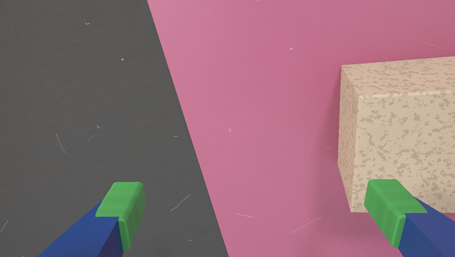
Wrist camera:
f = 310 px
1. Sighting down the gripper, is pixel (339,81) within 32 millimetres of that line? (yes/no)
no
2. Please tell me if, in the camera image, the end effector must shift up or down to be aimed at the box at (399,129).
up
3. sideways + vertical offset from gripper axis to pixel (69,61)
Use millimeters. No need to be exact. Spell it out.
ninety-three millimetres left; thirty-four millimetres up
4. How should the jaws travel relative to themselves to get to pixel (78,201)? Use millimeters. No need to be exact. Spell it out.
one hundred twelve millimetres left; sixty-five millimetres down; ninety millimetres forward
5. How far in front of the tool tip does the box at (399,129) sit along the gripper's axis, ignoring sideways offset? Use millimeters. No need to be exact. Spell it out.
thirteen millimetres
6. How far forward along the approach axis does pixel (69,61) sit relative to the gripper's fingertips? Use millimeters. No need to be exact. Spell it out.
seventy-five millimetres
